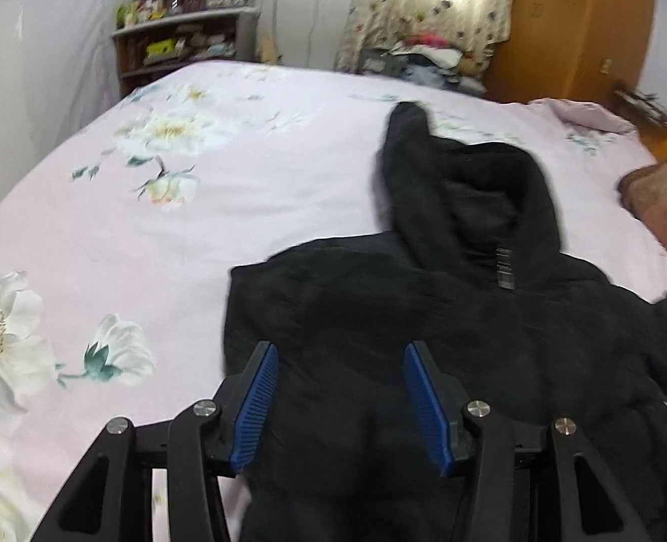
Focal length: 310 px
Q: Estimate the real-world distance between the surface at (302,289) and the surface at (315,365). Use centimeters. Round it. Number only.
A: 5
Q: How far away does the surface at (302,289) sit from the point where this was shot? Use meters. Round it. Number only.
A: 0.19
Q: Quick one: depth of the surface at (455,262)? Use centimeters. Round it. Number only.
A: 27
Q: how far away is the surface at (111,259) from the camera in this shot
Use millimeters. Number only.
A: 242
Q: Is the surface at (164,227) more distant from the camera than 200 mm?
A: yes
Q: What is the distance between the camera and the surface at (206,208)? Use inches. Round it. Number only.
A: 12
